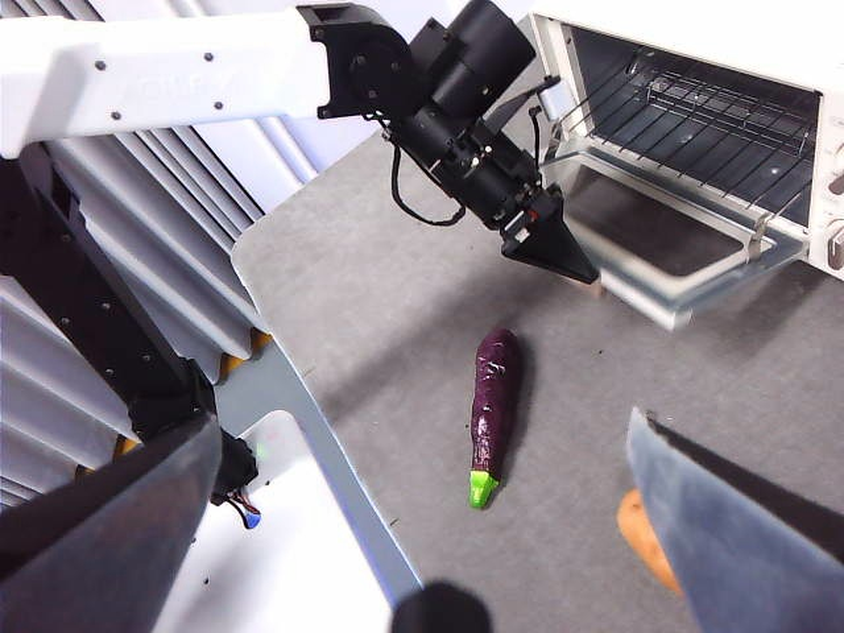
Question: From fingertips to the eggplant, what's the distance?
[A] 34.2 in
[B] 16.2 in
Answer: B

